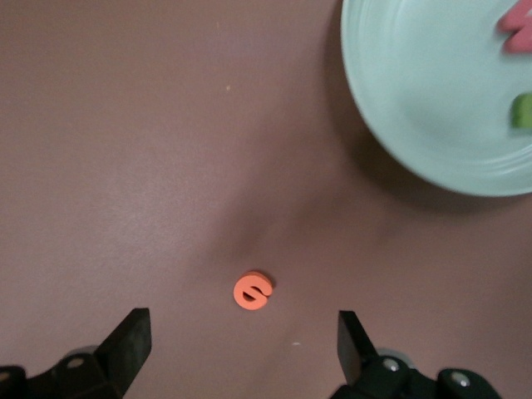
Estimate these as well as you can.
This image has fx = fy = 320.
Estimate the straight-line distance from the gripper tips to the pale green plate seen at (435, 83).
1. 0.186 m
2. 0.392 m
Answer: 1. 0.186 m
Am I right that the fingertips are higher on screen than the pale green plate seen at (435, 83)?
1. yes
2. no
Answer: 2. no
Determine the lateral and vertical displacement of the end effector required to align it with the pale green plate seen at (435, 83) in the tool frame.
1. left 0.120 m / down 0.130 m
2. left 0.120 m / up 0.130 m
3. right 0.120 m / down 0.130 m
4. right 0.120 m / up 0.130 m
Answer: 4. right 0.120 m / up 0.130 m
